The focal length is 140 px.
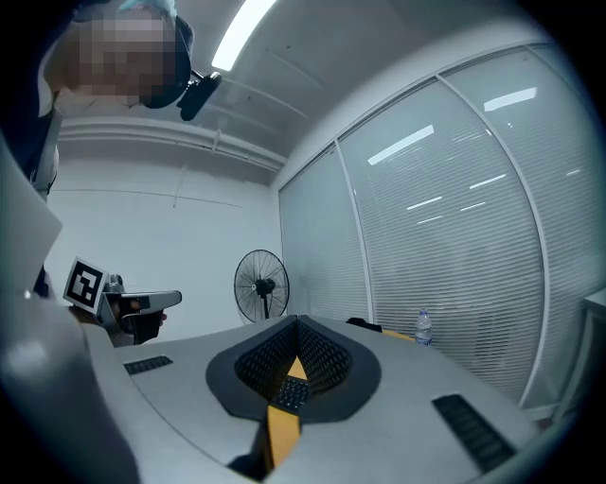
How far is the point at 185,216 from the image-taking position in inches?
48.04

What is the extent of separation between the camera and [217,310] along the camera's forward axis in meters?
1.194

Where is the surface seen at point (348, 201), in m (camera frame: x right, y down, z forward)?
(0.343, -0.320, 1.039)

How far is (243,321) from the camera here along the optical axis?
4.260 ft

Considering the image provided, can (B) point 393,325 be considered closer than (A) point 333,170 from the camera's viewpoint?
Yes

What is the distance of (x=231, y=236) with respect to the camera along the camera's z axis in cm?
146.6

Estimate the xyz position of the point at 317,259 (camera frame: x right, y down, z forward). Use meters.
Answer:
(0.123, 0.140, 1.259)

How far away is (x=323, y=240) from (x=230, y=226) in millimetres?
1031

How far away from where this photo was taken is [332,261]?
1.129m

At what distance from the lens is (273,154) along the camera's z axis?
1571mm

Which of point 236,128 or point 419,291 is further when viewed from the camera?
point 236,128

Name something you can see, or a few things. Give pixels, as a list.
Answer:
- keyboard (290, 391)

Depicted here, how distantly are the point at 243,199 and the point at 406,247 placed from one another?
1714 millimetres

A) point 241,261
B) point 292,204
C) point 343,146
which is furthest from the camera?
point 292,204

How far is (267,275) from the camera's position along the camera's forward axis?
1316 millimetres

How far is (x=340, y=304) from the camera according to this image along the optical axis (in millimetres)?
1041

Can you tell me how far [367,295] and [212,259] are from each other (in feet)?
4.664

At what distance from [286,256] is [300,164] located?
105.3 centimetres
